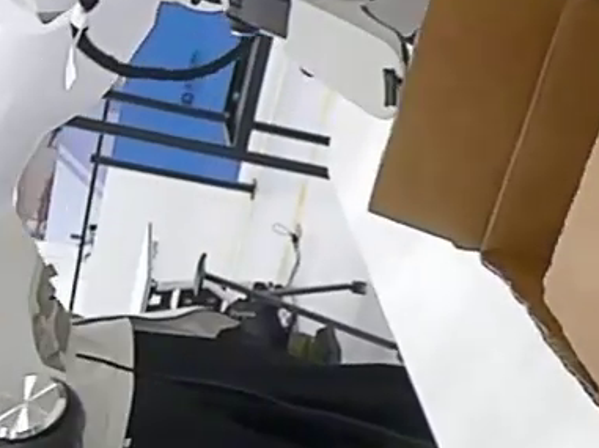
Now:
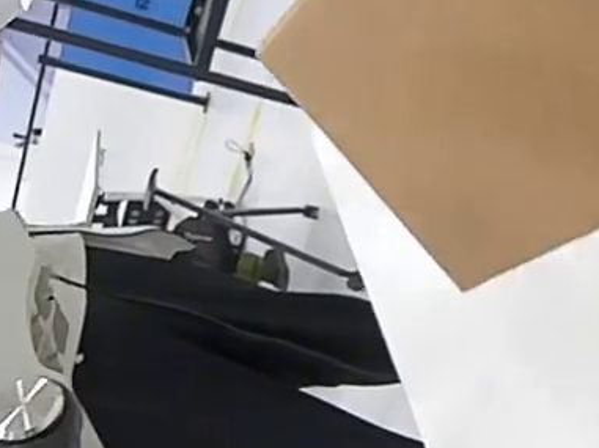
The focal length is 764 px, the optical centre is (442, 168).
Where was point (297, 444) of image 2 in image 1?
out of view
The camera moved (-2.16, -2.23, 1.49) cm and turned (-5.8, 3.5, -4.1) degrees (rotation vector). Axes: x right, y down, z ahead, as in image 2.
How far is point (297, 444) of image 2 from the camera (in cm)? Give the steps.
Match in image 1: out of view, so can't triangulate
Depth ≈ 92.3 cm
